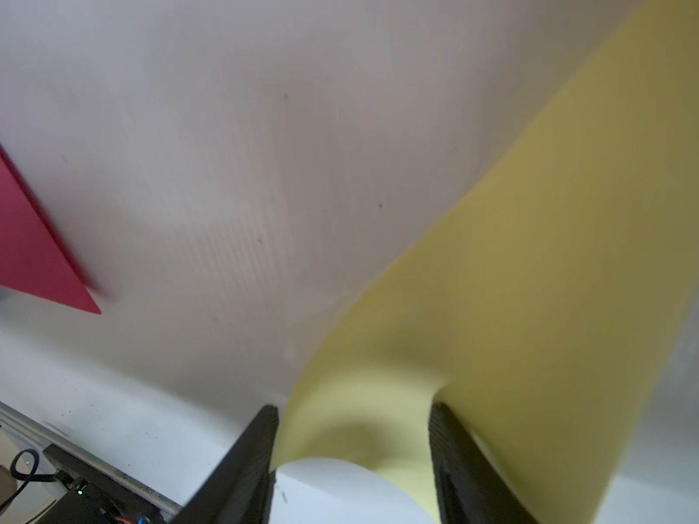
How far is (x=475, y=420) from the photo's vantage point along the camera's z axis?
3.40 inches

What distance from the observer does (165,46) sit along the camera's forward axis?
0.073 m

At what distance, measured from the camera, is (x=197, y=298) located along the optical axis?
114mm

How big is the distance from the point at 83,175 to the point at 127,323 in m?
0.069

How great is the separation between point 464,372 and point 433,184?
49mm

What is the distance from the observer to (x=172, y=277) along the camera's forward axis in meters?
0.114

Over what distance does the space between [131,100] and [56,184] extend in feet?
0.208

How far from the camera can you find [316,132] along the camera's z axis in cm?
6.9

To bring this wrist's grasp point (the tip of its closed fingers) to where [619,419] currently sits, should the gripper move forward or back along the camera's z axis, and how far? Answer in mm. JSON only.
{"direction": "back", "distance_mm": 24}

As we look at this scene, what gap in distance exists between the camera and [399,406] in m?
0.095

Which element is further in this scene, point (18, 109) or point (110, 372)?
point (110, 372)

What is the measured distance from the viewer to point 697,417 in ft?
0.220

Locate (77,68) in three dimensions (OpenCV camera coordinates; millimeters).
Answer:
(-79, -53, 85)

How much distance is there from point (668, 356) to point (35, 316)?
299 mm

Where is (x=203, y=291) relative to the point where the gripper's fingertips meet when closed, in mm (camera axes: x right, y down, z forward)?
(-56, -39, 15)

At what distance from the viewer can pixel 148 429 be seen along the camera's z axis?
0.667 feet

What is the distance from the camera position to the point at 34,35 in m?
0.086

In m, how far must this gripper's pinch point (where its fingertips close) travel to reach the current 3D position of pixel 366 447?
0.023

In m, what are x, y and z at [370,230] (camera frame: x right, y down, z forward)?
(0.006, -0.008, 0.076)

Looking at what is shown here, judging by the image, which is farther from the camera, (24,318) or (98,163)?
(24,318)

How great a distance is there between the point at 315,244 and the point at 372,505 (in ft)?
0.399

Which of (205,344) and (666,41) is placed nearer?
(666,41)

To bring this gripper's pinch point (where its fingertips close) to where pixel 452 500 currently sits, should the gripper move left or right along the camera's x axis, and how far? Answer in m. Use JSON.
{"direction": "right", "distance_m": 0.026}

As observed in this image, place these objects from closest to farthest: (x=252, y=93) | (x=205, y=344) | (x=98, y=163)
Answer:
(x=252, y=93) < (x=98, y=163) < (x=205, y=344)

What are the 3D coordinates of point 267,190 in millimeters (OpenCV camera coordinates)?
(-23, -19, 81)

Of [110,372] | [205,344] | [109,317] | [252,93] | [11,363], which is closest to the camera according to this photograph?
[252,93]
